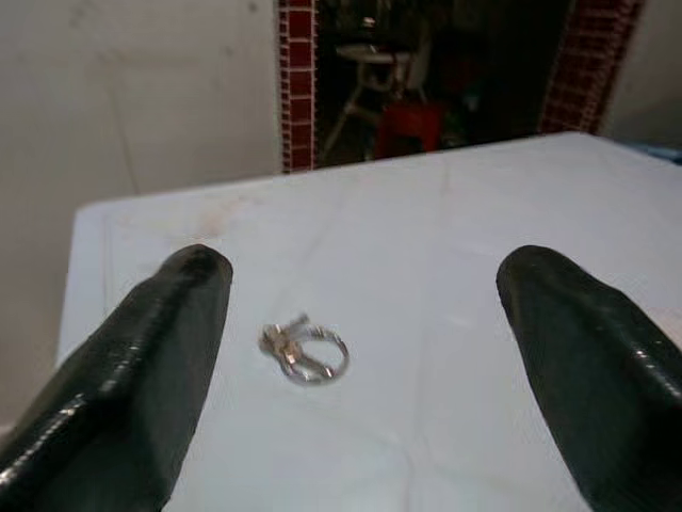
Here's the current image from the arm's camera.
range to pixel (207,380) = 4 inches
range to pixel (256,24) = 31 inches
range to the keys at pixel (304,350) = 11 inches
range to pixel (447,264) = 14 inches
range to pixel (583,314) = 3 inches
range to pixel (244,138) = 33 inches
